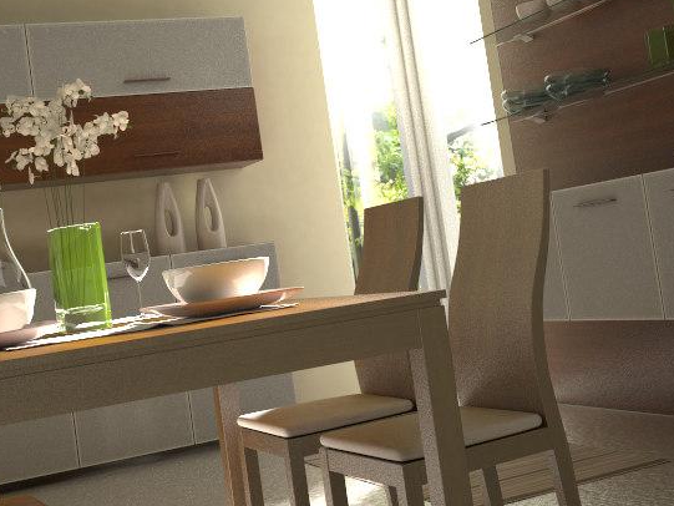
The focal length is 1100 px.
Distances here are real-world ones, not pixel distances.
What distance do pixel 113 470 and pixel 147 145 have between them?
1.63 meters

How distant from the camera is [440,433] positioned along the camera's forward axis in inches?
83.1

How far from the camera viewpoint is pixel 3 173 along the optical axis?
5.35 m

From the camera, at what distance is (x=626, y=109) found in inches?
189

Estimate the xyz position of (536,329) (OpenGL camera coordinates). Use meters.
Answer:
(0.45, -0.17, -2.50)

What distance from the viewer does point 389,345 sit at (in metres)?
2.08

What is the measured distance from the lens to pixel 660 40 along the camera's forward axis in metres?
4.26

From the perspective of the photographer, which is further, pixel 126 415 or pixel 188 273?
pixel 126 415

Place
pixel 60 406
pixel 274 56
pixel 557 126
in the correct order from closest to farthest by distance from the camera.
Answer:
pixel 60 406 → pixel 557 126 → pixel 274 56

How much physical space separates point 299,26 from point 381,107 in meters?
0.73

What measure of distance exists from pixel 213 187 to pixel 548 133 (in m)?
1.90

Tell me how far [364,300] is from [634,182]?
97.7 inches

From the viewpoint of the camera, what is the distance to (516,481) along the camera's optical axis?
3.99m

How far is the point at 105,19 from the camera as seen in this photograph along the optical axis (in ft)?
19.5

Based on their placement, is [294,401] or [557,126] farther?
[294,401]

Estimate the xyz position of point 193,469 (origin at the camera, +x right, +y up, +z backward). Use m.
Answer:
(-0.67, -1.01, -5.23)

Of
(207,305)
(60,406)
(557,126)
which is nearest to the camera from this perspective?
(60,406)

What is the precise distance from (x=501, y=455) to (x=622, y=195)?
221 cm

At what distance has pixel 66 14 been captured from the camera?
5858mm

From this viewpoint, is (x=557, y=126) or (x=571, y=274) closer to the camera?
(x=571, y=274)

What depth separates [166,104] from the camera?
5696 mm

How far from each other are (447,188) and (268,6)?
1.52m

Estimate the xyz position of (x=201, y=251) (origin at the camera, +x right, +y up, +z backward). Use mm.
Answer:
(-702, 11, -5727)
